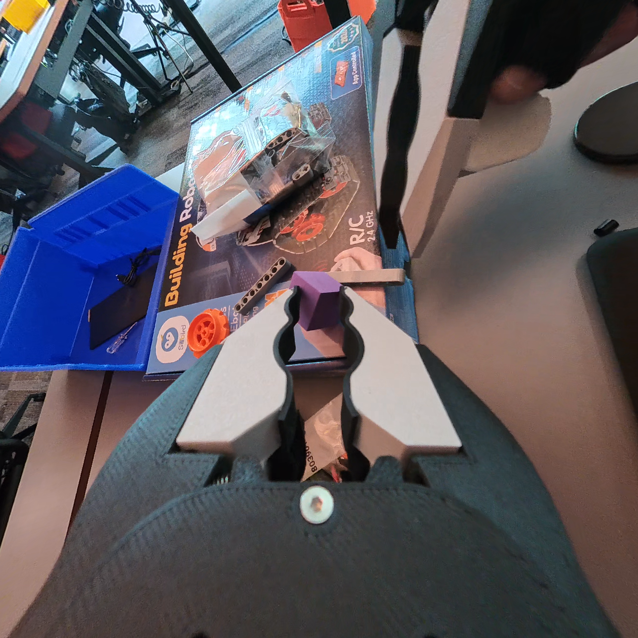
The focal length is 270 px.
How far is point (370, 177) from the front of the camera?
0.190 metres

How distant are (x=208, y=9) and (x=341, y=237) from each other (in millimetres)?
3755

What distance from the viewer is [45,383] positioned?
1971 mm

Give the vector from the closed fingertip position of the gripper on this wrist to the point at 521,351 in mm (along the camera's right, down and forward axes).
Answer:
(130, 36, 20)

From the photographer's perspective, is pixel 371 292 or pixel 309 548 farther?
pixel 371 292

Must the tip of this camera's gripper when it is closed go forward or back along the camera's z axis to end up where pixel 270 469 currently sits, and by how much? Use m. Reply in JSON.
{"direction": "forward", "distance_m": 0.053}

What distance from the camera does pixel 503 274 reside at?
188 mm

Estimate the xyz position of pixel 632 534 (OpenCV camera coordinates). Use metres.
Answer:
(0.154, 0.106, 0.131)

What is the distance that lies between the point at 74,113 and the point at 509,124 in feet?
10.244

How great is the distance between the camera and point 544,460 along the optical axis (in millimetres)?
153

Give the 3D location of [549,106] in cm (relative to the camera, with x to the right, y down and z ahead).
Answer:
(9.9, -9.1, 11.5)

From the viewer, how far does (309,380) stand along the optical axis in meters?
0.232

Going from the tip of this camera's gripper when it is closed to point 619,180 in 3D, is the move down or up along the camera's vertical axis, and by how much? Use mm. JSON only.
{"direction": "up", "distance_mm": 74}

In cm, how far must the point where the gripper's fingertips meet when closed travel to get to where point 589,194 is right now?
19.4

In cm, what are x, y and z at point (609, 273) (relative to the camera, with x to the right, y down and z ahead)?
(16.4, -2.6, 15.1)

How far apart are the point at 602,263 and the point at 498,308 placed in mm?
55

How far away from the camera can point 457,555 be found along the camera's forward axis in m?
0.043

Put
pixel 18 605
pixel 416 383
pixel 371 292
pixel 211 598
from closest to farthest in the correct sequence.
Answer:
pixel 211 598 → pixel 416 383 → pixel 371 292 → pixel 18 605

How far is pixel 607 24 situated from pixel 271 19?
2.761 metres

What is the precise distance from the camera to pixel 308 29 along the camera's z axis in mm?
1317

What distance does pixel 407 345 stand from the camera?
93 mm

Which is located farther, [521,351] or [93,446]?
[93,446]

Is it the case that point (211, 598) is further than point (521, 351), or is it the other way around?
point (521, 351)

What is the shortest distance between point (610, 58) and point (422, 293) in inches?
8.47

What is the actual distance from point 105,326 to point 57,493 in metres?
0.222

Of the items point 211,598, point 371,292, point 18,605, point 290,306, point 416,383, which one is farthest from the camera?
point 18,605

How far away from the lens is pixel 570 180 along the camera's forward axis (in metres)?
0.185
